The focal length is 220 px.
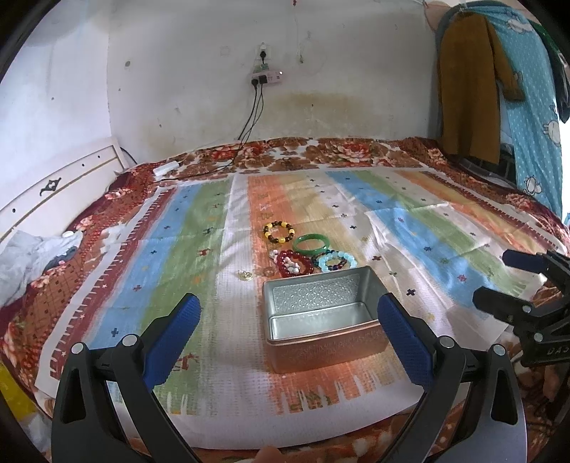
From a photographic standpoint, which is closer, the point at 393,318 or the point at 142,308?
the point at 393,318

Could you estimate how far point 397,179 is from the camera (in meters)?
0.821

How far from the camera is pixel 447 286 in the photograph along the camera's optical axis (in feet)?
0.997

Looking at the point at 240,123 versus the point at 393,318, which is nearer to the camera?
the point at 393,318

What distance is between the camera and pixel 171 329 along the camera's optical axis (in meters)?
0.076

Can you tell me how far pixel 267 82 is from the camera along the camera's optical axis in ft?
3.018

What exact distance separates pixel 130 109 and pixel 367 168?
1.377 metres

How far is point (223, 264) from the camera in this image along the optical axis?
0.394m

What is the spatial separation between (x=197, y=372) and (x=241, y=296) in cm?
14.2

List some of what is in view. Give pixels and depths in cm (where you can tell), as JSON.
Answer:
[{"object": "striped cloth", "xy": [409, 228], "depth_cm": 48.4}, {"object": "white headboard", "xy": [50, 192]}, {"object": "yellow-and-brown bead bracelet", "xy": [279, 232]}, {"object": "red bead bracelet", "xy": [294, 264]}, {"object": "green bangle", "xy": [310, 245]}, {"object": "pale blue bead bracelet", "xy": [336, 262]}]

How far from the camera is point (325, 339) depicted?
0.190 m

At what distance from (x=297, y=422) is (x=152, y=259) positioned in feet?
1.377

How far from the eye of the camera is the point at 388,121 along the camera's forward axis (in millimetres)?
1152

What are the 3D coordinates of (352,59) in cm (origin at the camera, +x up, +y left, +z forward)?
(101.4, -36.5, 92.0)

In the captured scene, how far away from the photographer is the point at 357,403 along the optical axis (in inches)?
6.84

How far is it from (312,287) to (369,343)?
0.102m

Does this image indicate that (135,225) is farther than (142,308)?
Yes

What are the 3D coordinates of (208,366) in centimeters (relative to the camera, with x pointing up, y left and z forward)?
(-15.9, 9.8, 21.8)
